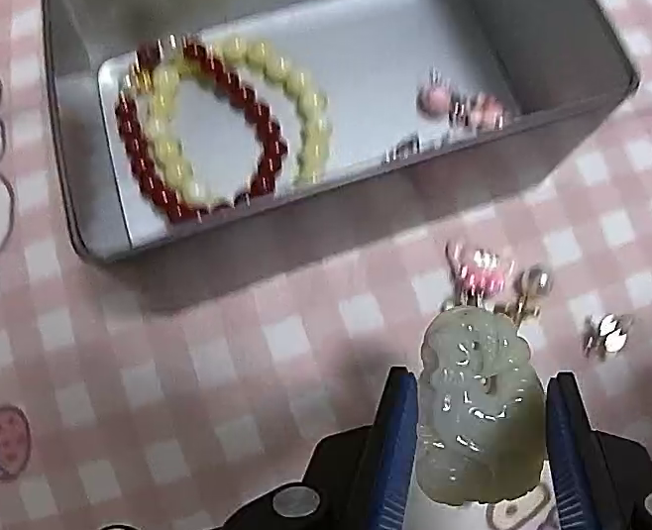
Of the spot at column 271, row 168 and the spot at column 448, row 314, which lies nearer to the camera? spot at column 448, row 314
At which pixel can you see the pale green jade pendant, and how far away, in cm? column 481, row 427, 12.1cm
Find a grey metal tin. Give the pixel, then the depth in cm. column 580, row 115, 13.8cm
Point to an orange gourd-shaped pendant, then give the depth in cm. not in the image
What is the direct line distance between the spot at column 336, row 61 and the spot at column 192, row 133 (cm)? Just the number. 5.6
